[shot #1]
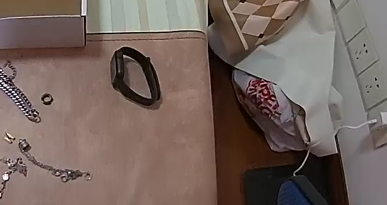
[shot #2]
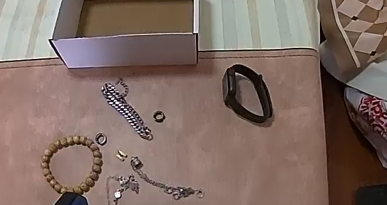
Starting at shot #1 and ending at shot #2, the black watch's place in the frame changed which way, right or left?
right
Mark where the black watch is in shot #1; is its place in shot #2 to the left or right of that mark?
right
